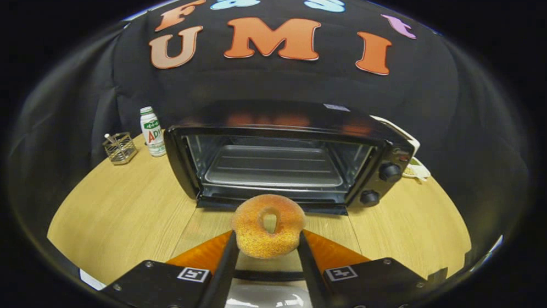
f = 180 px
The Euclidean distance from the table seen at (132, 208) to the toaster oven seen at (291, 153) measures 15.8 inches.
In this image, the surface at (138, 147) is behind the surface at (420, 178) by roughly 4.8 inches.
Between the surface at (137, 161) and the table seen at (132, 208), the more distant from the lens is the surface at (137, 161).
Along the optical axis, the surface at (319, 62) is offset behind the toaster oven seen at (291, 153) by 10.1 inches.
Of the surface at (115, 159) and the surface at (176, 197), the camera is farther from the surface at (115, 159).
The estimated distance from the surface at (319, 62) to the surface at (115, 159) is 35.9 inches.
